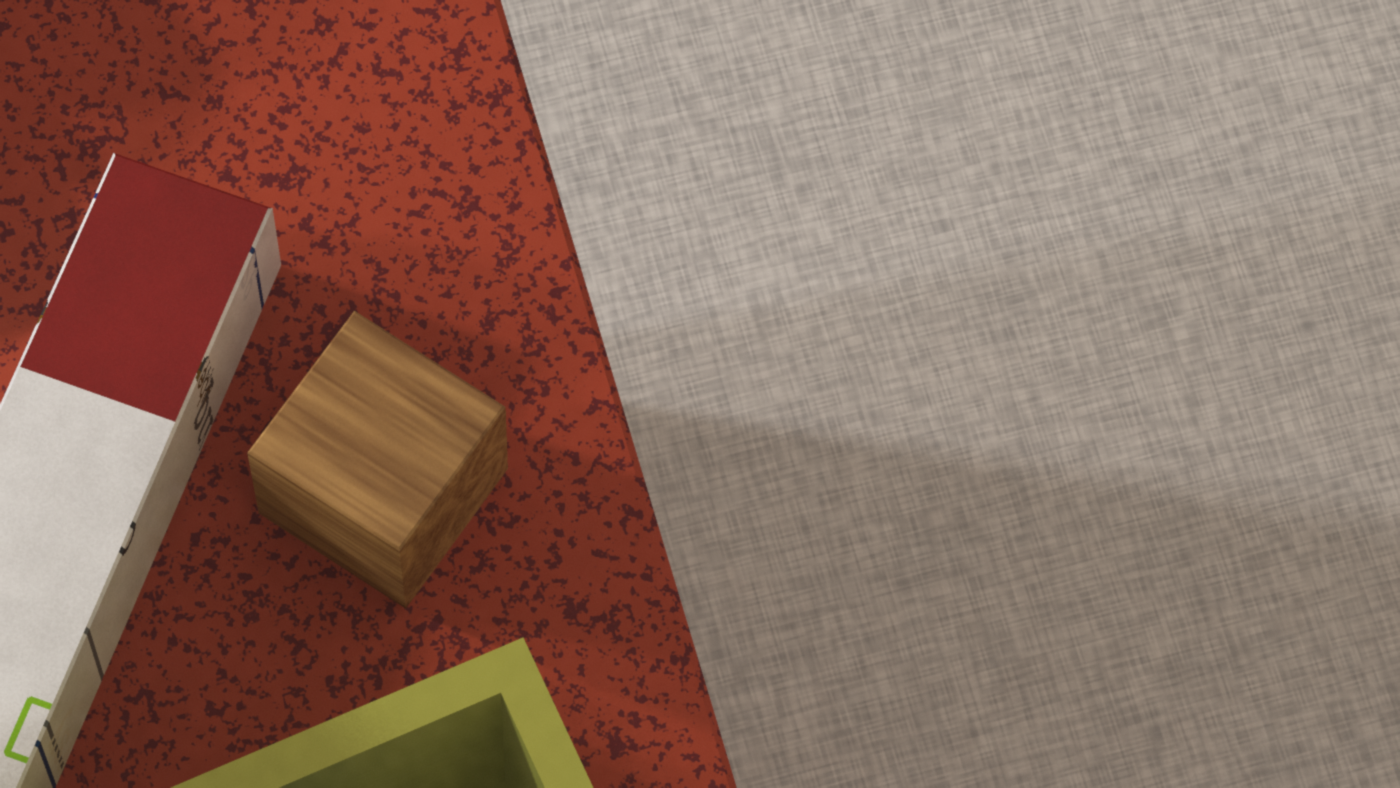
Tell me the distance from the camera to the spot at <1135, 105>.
2190 millimeters
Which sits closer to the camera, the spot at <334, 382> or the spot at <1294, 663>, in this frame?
The spot at <334, 382>
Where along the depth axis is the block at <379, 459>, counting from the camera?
1117 millimeters
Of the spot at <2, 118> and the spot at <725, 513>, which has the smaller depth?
The spot at <2, 118>
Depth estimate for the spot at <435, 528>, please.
1130 millimeters
